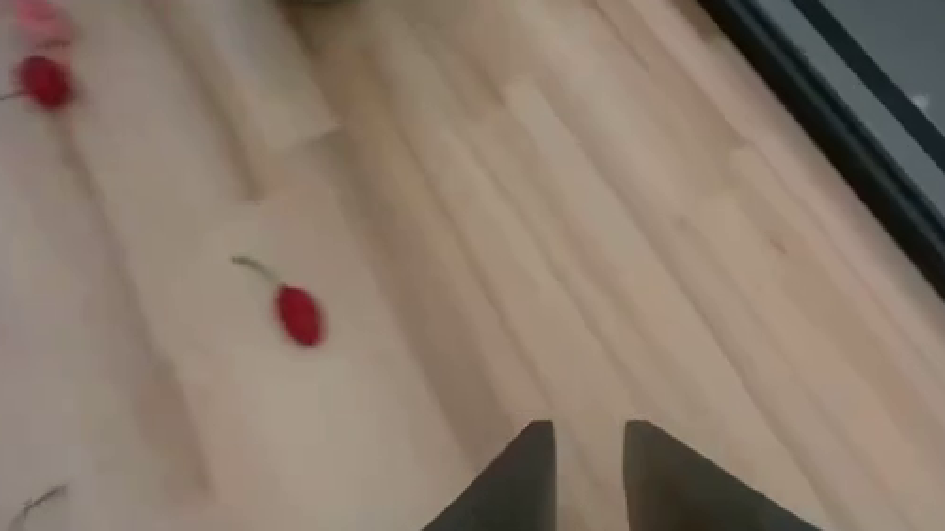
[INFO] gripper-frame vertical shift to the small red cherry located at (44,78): Up: 2.8in
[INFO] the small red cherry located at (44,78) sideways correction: Left: 11.7in
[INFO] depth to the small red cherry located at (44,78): 13.7in
